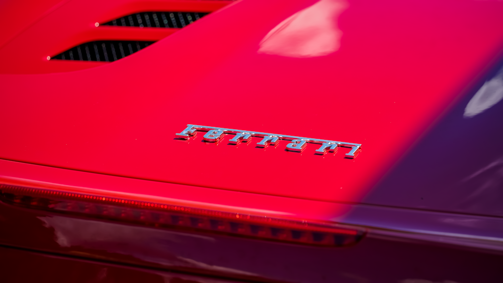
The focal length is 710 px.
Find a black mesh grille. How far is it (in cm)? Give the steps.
Pixel: (158, 19)
Endpoints: (101, 23), (207, 13)
Apparent size = √((207 - 101)² + (23 - 13)²) = 106 px
True size ≈ 11.8 cm
Depth = focal length × true size / apparent size = 710 × 11.8 / 106 = 79.0 cm
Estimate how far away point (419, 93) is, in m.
0.618
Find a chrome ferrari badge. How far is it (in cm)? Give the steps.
Pixel: (268, 139)
Endpoints: (175, 134), (359, 150)
Apparent size = √((359 - 175)² + (150 - 134)²) = 185 px
True size ≈ 16.3 cm
Depth = focal length × true size / apparent size = 710 × 16.3 / 185 = 62.6 cm
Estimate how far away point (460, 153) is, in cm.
57.6
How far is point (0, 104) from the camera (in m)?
0.711
